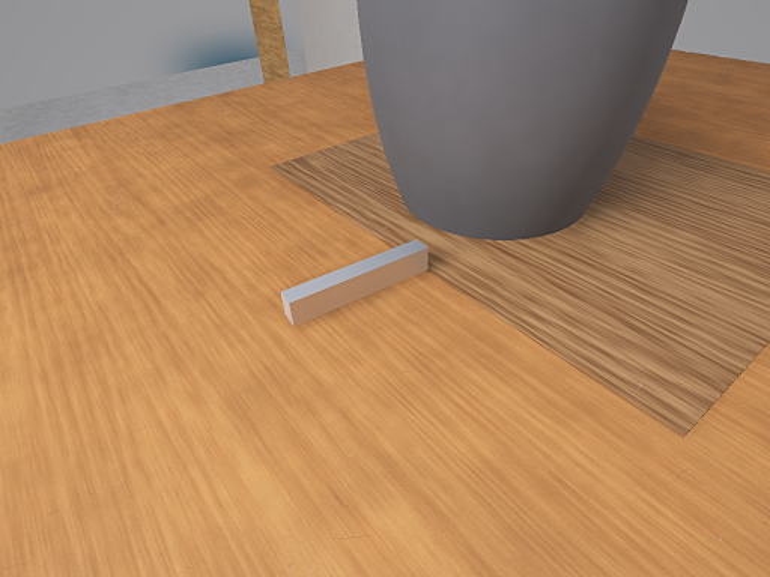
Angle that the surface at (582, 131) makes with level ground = 81 deg
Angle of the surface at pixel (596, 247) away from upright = 90 deg
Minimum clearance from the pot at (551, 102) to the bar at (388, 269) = 3.8 cm
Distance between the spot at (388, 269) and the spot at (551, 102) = 13.9 cm
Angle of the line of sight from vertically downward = 52 deg
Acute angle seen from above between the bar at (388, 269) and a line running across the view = 32 deg
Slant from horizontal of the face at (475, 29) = 89 deg
